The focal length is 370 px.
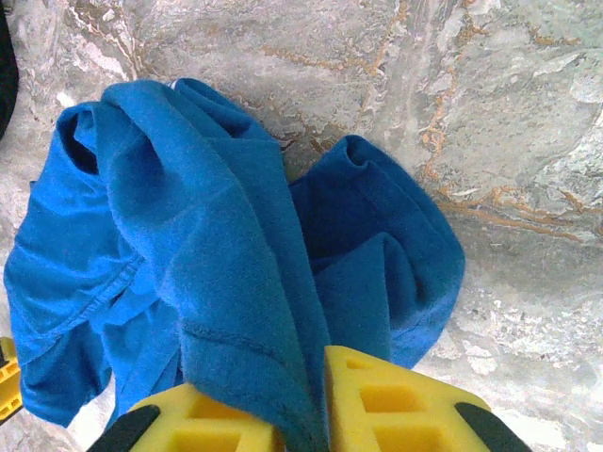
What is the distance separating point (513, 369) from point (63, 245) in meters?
0.290

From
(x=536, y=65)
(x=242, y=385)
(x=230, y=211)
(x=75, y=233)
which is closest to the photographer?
(x=242, y=385)

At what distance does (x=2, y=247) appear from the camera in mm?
460

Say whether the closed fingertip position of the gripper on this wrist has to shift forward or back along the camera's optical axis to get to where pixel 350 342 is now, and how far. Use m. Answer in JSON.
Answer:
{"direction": "forward", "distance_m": 0.038}

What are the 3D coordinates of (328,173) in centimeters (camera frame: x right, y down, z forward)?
(1.3, -2.7, 18.6)

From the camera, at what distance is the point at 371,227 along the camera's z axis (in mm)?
177

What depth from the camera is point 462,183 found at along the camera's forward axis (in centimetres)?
16.3

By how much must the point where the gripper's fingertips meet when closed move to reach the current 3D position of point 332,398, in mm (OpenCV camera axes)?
(5, -2, -22)

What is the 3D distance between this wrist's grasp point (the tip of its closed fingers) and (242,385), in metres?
0.030

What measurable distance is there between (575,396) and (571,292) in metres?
0.043

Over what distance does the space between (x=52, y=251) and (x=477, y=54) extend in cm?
29.7

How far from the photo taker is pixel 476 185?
0.160 metres

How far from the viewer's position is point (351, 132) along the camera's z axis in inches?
7.46

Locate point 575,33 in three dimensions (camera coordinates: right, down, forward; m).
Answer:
(0.102, -0.073, 0.137)

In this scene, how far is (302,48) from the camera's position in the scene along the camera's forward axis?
0.200 meters

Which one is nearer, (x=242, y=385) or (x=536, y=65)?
(x=242, y=385)

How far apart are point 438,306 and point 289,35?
0.534ft

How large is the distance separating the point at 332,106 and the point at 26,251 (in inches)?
9.95

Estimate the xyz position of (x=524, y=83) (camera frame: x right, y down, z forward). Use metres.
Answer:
(0.089, -0.058, 0.147)

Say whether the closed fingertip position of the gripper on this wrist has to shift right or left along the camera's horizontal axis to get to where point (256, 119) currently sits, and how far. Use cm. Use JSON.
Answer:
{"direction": "left", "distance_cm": 2.9}

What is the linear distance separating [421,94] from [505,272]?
8.8 centimetres

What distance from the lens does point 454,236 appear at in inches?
6.47

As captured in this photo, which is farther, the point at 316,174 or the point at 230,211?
the point at 316,174

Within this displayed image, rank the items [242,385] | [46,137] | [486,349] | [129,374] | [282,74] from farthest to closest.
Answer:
[46,137] → [129,374] → [282,74] → [486,349] → [242,385]

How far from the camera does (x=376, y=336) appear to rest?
5.32 inches

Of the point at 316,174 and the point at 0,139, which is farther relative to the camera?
the point at 0,139

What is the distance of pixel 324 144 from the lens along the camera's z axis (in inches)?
7.83
